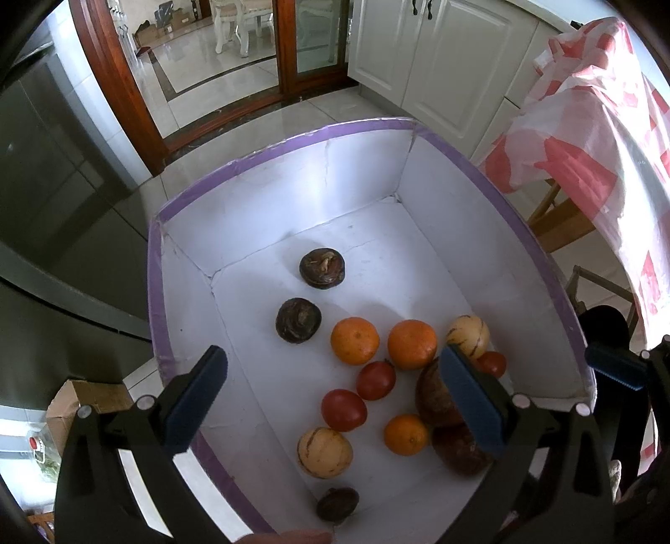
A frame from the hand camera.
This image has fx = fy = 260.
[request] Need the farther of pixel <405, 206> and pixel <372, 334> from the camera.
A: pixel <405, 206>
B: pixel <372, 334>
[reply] A
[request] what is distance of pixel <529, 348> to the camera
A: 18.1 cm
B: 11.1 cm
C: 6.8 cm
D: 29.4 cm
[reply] A
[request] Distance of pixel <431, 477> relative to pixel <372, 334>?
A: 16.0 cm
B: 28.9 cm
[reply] A
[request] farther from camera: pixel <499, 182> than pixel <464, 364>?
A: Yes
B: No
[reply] A
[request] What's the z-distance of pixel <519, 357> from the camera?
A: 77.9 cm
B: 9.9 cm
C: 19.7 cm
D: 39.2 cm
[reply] C
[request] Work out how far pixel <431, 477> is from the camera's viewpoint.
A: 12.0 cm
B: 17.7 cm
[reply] B
